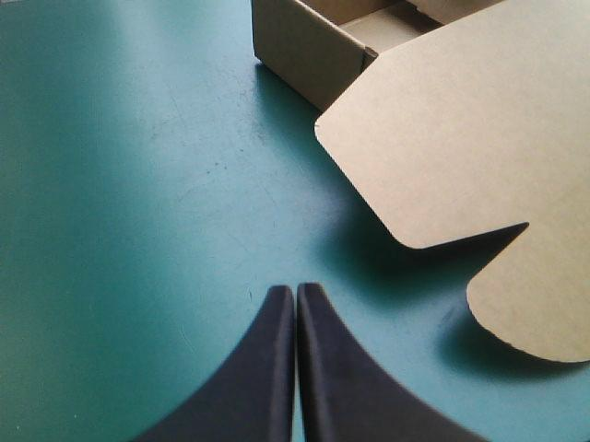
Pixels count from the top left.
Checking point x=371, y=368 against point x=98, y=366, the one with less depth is point x=371, y=368.
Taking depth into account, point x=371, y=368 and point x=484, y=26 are 0.42 m apart.
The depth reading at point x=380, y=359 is 0.31 m.
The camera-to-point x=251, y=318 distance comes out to 0.33 m.
